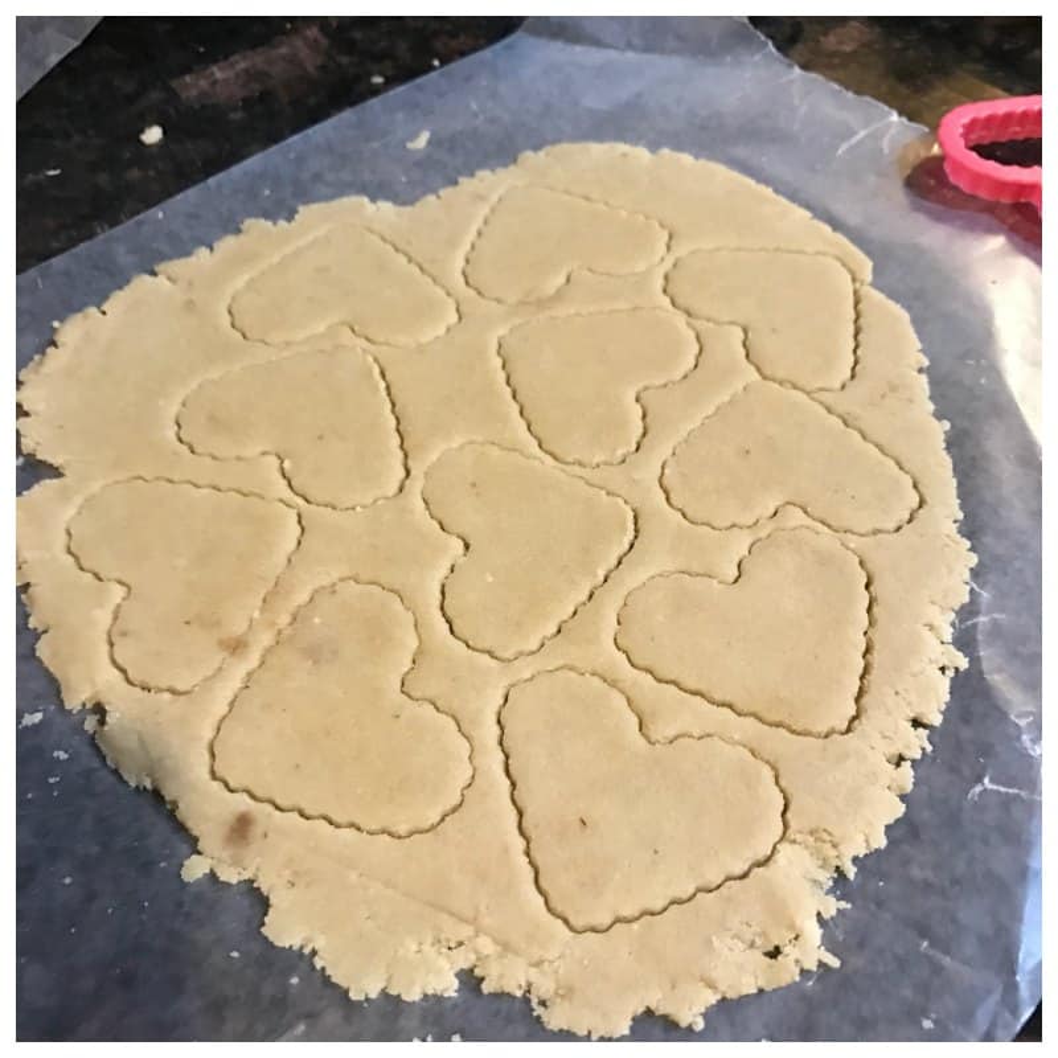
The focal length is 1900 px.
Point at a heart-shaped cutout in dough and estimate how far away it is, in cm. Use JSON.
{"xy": [627, 804], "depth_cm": 47.2}
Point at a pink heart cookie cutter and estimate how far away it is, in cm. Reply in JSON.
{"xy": [993, 131], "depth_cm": 63.9}
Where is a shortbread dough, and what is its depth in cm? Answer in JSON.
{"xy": [508, 574], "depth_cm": 51.6}
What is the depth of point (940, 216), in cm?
62.1
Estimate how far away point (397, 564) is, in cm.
51.9
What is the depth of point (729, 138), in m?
0.654
